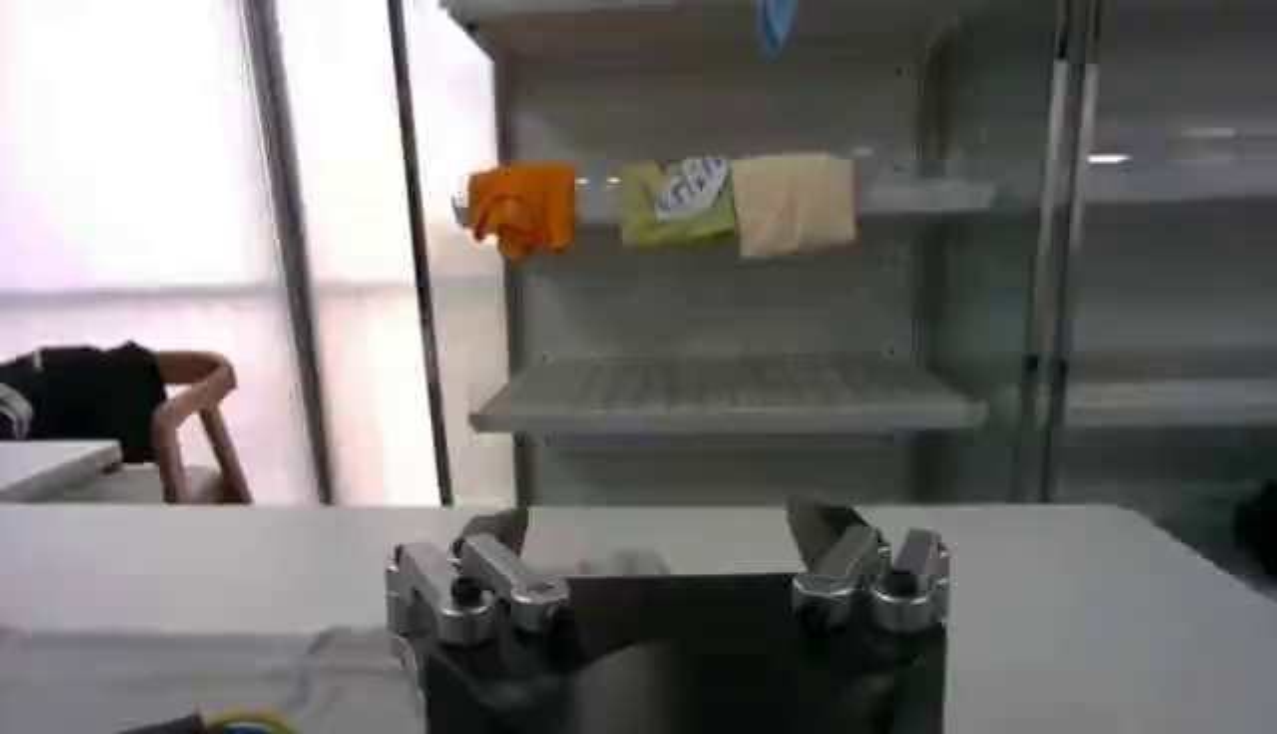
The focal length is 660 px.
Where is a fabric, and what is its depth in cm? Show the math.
Pixel: (795, 198)
Edge pixels: (737, 210), (852, 197)
Span in the image = √((852 − 737)² + (210 − 197)²) = 116 px
True span ≈ 18.4 cm
Distance from the camera = focal length × true span / span in the image = 660 × 18.4 / 116 = 104.7 cm
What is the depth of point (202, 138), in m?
1.79
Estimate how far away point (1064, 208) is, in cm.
92.3
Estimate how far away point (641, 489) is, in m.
1.56
